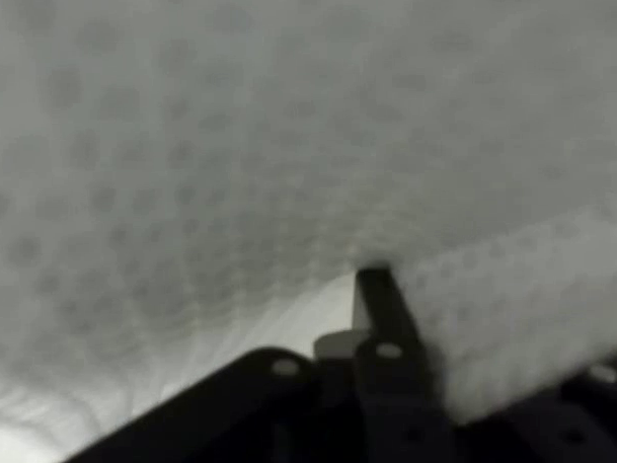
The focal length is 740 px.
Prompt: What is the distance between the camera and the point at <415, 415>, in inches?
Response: 4.0

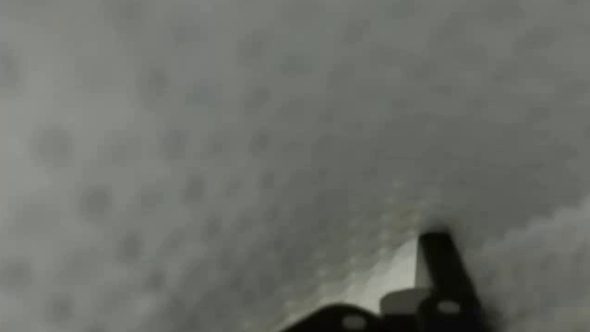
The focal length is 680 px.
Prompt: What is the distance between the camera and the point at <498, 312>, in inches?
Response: 4.9

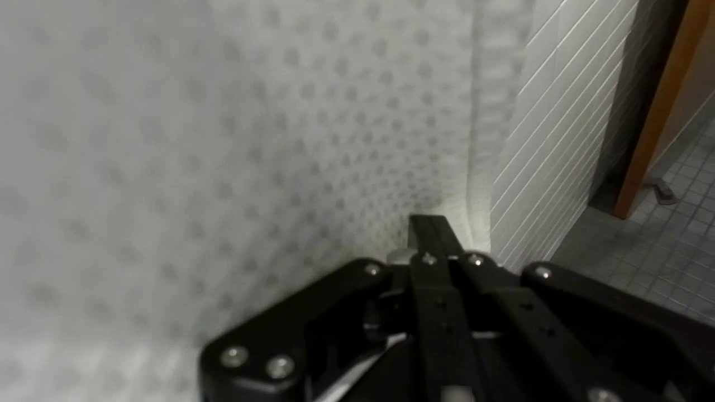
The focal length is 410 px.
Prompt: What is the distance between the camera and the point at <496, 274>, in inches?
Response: 4.7

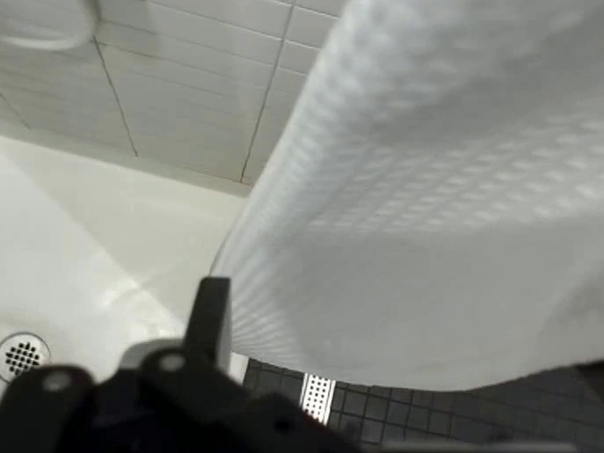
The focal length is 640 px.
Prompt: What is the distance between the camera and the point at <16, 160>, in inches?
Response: 62.6

